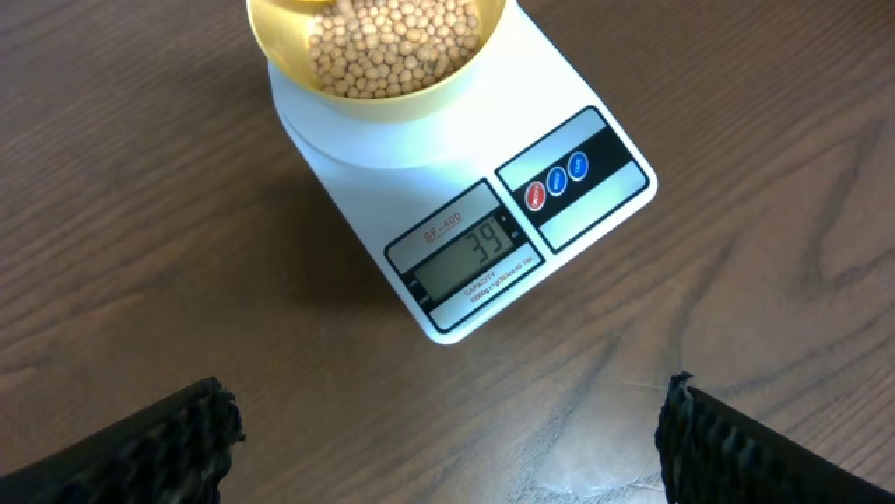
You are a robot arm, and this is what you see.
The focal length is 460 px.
Sliding the scale at 480,189 over to the bowl at 290,34 would move it in the image in this vertical direction: up.
The horizontal direction the bowl at 290,34 must move in the image to reach the display is right.
Vertical direction in the photo, the display to the bowl at 290,34: up.
If the robot picked up the scale at 480,189, it would carry it to the bowl at 290,34 by moving it to the left in the frame.
